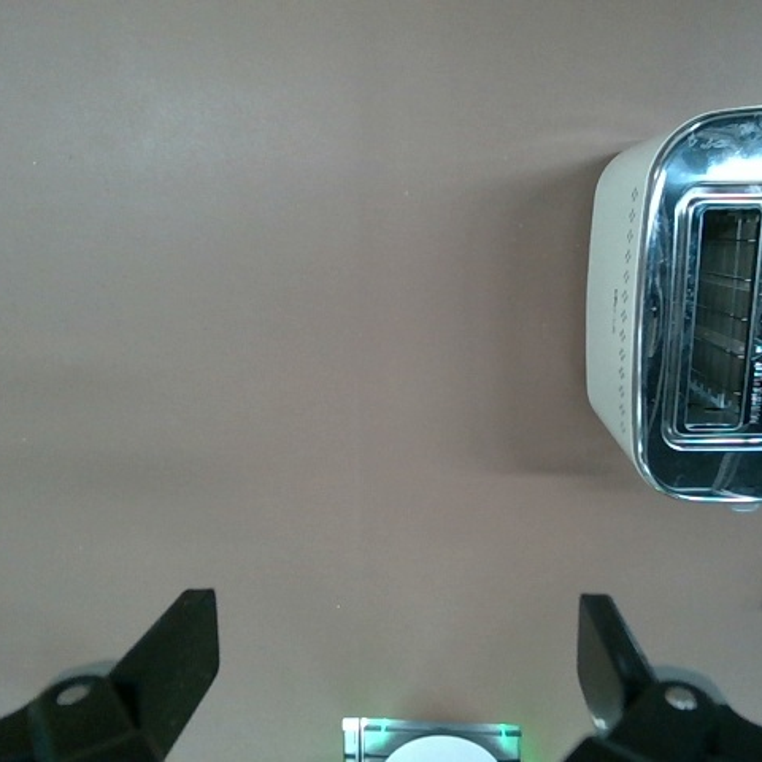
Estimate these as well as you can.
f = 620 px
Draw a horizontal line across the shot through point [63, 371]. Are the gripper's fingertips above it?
No
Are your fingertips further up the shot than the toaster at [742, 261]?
No
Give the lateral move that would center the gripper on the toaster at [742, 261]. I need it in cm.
Right by 20.6 centimetres
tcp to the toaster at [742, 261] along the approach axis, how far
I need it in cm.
Roughly 24.5 centimetres
